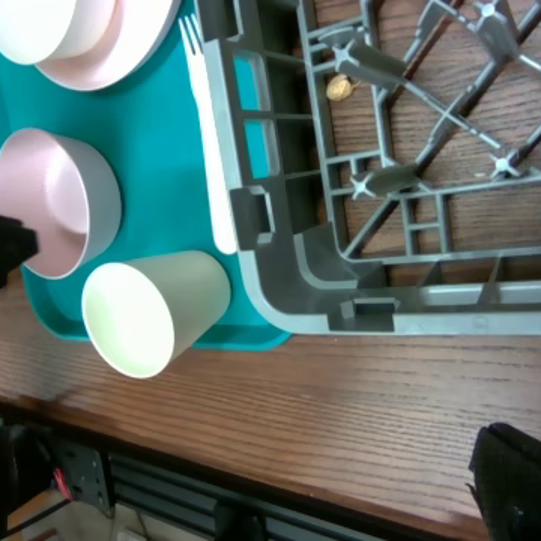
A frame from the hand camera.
Question: Before I do anything, I need to know how wide the small white cup near (155, 299) is. In mm, please. Digits only.
Answer: 68

Question: Please, the length of the small white cup near (155, 299)? In mm, please. Digits only.
Answer: 98

